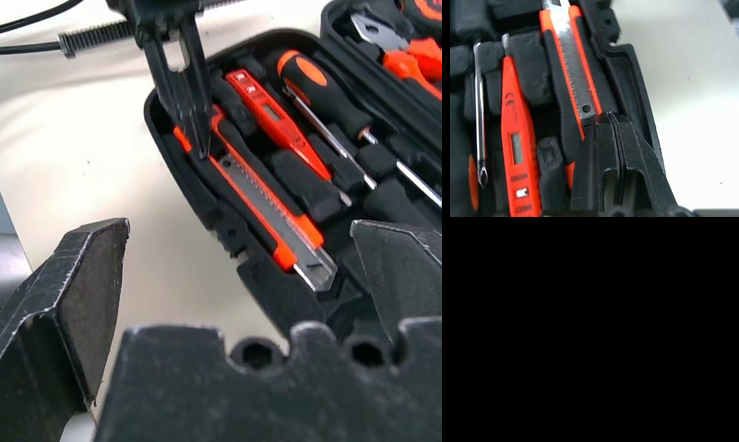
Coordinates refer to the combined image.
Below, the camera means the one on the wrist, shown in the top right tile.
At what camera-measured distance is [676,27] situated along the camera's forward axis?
14.4 cm

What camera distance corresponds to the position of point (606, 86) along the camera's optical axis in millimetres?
109

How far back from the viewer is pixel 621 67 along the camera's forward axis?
0.11 m

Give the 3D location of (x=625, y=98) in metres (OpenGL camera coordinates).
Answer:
(0.018, 0.006, -0.105)

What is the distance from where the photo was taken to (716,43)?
0.459 ft

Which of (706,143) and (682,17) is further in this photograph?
(682,17)

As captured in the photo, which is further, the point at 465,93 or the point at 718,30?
the point at 718,30

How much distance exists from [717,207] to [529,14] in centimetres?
17.8

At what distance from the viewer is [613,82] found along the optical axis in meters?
0.11

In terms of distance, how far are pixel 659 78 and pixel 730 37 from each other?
0.231 ft

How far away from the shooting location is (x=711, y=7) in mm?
150

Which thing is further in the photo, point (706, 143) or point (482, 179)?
point (706, 143)

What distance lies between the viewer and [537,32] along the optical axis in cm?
11.7

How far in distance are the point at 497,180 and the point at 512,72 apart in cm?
6.3

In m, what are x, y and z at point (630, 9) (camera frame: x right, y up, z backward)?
(0.030, 0.084, -0.148)

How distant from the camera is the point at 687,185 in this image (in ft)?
0.37

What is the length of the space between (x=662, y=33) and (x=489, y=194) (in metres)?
0.16
